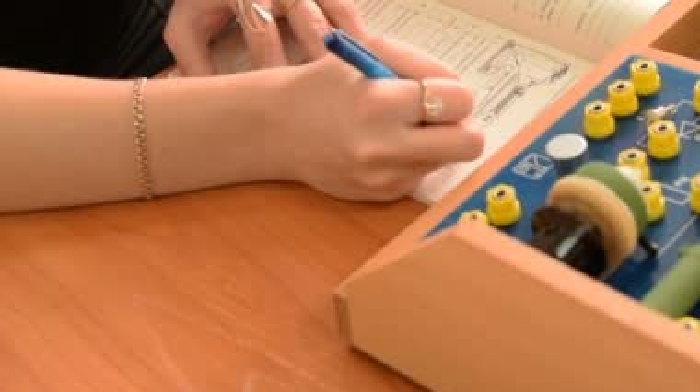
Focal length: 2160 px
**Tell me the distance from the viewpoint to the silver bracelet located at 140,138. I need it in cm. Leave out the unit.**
105.7

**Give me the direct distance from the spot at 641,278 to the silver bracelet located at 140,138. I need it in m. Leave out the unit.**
0.283

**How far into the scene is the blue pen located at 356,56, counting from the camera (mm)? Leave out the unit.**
1035

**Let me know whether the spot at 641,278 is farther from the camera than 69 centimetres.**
Yes.

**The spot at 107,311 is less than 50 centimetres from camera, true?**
No.

